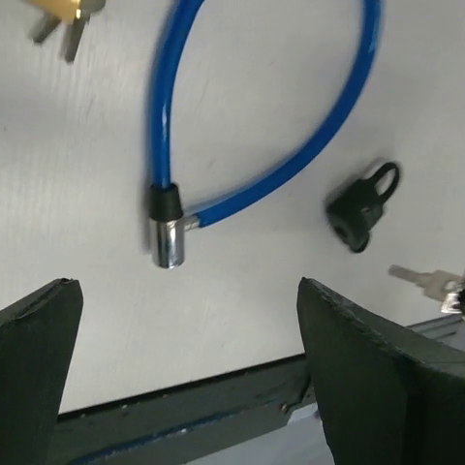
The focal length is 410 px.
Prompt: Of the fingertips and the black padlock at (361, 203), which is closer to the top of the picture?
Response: The black padlock at (361, 203) is nearer the top of the picture than the fingertips.

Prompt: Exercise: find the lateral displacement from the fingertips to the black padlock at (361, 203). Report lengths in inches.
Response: Approximately 5.7in right.

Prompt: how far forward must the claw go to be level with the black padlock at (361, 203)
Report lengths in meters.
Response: I'd say 0.184m.

